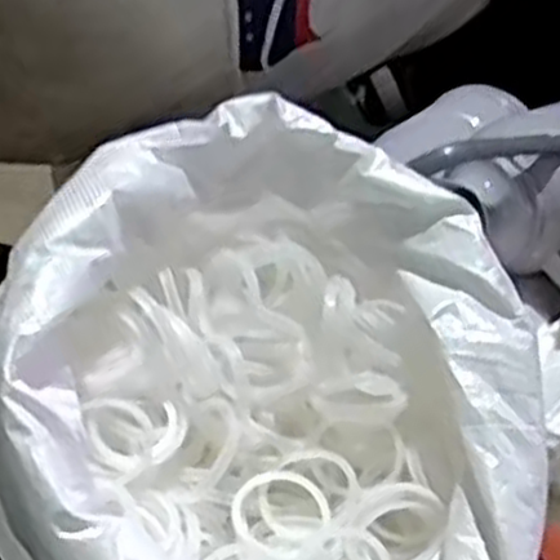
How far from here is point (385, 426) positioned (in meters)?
0.649

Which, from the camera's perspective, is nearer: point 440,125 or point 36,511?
point 36,511

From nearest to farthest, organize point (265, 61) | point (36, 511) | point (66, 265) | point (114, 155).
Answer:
point (36, 511) < point (66, 265) < point (114, 155) < point (265, 61)

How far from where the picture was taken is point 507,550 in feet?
1.826

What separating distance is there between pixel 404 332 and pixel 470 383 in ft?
0.228

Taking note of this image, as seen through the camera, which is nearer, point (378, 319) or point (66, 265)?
point (66, 265)

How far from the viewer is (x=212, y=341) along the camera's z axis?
0.645 m

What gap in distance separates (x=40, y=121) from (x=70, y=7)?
0.273 meters

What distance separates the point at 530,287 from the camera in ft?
2.856

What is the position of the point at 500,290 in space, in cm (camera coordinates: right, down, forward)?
(14.5, 0.7, 63.3)

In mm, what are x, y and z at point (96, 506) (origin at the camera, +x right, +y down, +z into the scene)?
(-99, 122, 525)

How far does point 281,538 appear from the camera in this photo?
0.622m

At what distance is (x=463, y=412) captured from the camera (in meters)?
0.597

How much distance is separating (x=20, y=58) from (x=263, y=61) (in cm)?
24.5

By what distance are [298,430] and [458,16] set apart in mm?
644

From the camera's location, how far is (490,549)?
562 millimetres

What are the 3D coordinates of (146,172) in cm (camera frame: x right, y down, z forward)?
(-8.2, -6.6, 62.0)

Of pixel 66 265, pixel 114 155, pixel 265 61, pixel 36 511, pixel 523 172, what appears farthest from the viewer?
pixel 265 61

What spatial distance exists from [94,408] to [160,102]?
1.793 ft

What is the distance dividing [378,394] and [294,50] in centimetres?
49.3

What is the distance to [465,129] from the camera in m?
1.042

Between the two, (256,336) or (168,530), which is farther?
(256,336)

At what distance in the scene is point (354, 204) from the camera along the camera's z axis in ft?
2.292
